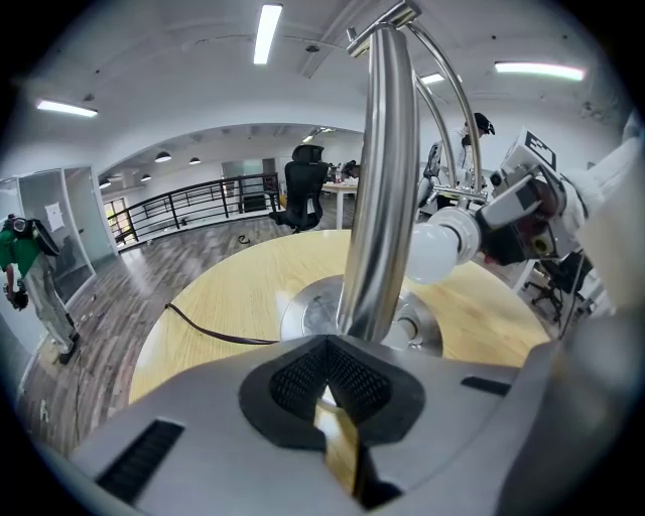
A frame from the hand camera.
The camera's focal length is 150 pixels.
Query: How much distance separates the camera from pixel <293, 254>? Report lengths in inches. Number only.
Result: 12.5
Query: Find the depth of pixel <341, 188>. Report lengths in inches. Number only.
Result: 65.0
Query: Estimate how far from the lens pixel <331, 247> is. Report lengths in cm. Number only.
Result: 34.5
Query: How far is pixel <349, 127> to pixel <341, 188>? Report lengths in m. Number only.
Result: 3.079
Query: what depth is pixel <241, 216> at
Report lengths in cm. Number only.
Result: 338.1
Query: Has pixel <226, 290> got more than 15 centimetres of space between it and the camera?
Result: yes
